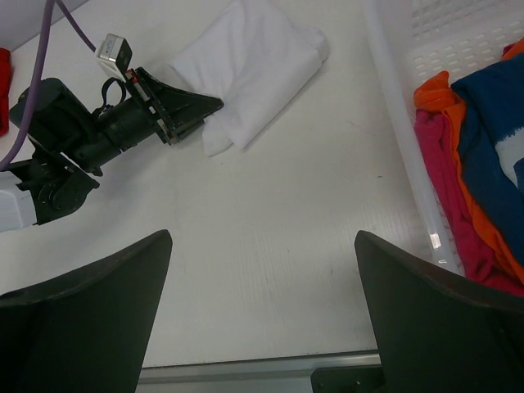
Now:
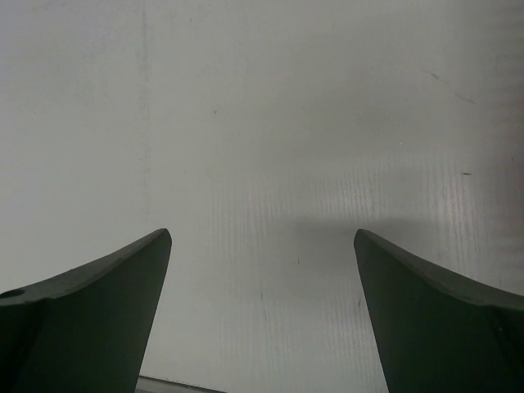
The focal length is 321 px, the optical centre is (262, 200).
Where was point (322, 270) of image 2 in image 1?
[304, 253]
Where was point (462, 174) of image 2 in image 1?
[377, 177]
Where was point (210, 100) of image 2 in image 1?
[217, 156]
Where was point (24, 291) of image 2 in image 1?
on the gripper
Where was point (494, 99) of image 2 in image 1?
[385, 132]
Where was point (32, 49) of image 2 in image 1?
hidden
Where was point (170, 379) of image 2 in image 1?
[207, 360]
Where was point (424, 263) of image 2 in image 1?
on the gripper
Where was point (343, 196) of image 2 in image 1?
[310, 202]
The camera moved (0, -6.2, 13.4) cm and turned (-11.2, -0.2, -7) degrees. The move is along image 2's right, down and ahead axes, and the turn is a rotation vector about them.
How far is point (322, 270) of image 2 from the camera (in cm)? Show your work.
Match in image 1: (304, 253)
Lens distortion: small
With the camera's turn undone = (304, 253) rotated by (11.2, 0.2, 7) degrees = (302, 195)
Parallax in y = 195 - 270 = -75 px
Pixels from centre = 195 - 200 = -5 px
Depth = (focal length * move down - pixels from centre * move ahead) / parallax = (321 * (-6.2) - (-5) * 13.4) / (-75) = (-1990.2 - (-67)) / (-75) = -1923.2 / (-75) = 25.6 cm
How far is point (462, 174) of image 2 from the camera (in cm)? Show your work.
Match in image 1: (377, 177)
Lens distortion: small
With the camera's turn undone = (377, 177) rotated by (11.2, 0.2, 7) degrees = (388, 127)
Parallax in x = 388 - 462 = -74 px
Pixels from centre = 388 - 262 = 126 px
Depth = (focal length * move right - pixels from centre * move ahead) / parallax = (321 * 0 - 126 * 13.4) / (-74) = (0 - 1688.4) / (-74) = -1688.4 / (-74) = 22.8 cm
